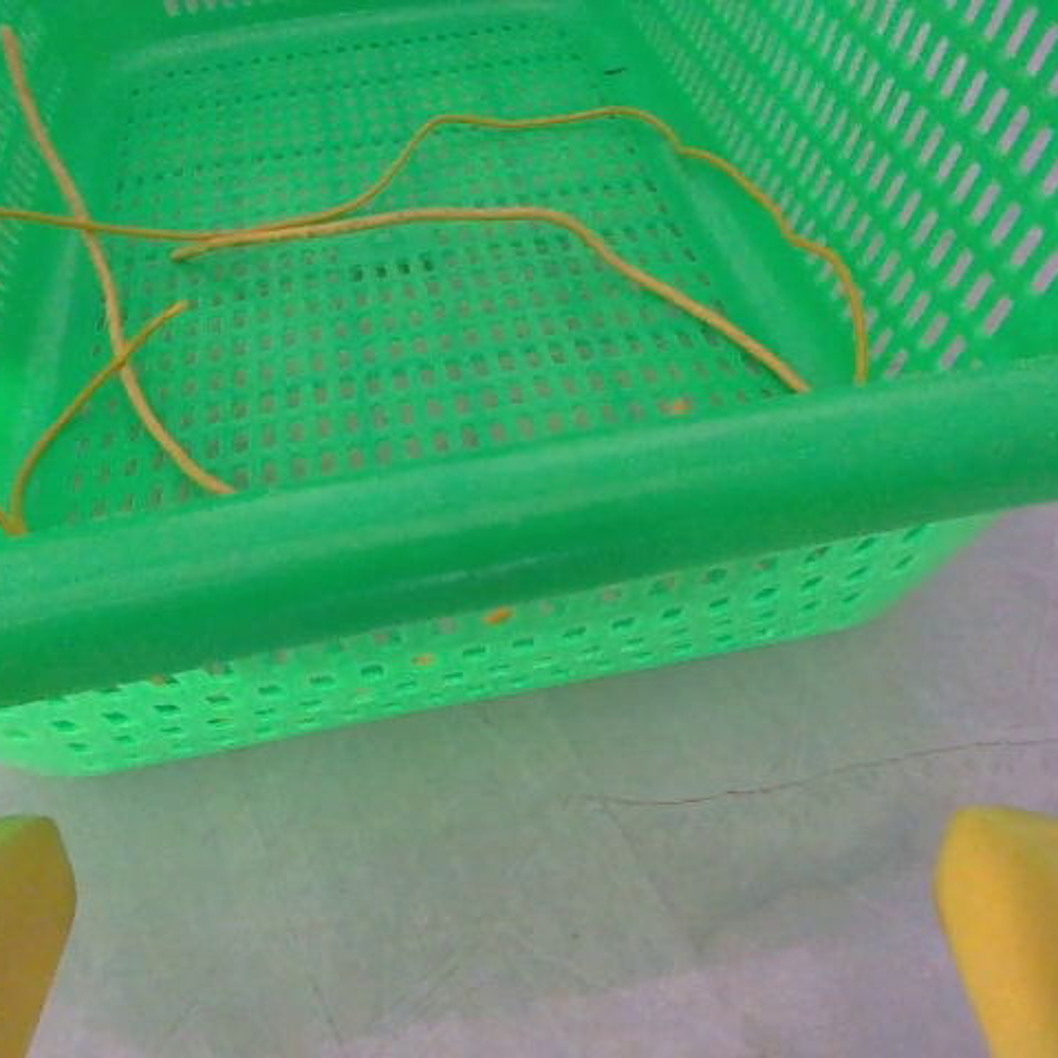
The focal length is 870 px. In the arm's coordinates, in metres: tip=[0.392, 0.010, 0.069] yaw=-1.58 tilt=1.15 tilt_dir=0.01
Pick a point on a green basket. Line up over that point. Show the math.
Green basket: at (481, 512)
Going straight down, the gripper lands at: (515, 984)
Gap right in the image ≈ 0.001 m
Gap up in the image ≈ 0.015 m
Image right, in the arm's axes = (cos(yaw), sin(yaw)) = (cos(-1.58), sin(-1.58)) = (-0.009, -1.000)
Image up, in the arm's axes = (-sin(yaw), cos(yaw)) = (1.000, -0.009)
Move = gap right × image right + gap up × image up = 0.001 × (-0.009, -1.000) + 0.015 × (1.000, -0.009) = (0.015, -0.001) m
Target = tip + move = (0.392, 0.010) + (0.015, -0.001) = (0.407, 0.009) m
Length of the move = √(0.015² + (-0.001)²) = 0.015 m
Lined up before the move (within 0.02 m)? 0.015 < 0.02, so yes
